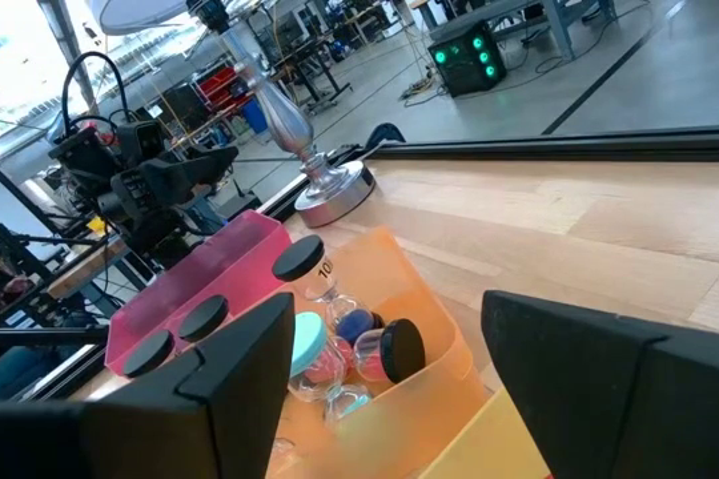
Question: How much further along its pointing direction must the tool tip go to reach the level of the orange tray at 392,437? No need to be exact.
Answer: approx. 0.09 m

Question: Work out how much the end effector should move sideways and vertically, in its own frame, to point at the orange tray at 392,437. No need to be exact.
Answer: 0.01 m to the right / 0.13 m down

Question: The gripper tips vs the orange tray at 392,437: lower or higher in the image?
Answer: higher

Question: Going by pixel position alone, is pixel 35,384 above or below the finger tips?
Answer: below

